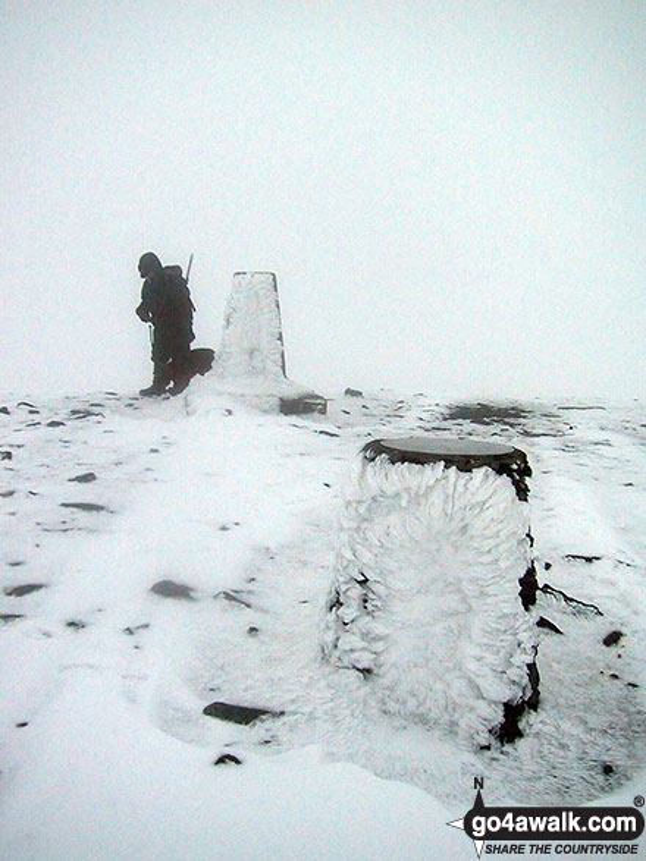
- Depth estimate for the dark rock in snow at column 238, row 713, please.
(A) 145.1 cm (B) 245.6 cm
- B
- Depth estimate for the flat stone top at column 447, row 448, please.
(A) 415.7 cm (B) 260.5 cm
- B
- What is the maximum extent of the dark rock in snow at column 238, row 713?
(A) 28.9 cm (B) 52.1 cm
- A
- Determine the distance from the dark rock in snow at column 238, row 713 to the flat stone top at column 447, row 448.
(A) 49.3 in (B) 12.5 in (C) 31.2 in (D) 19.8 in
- A
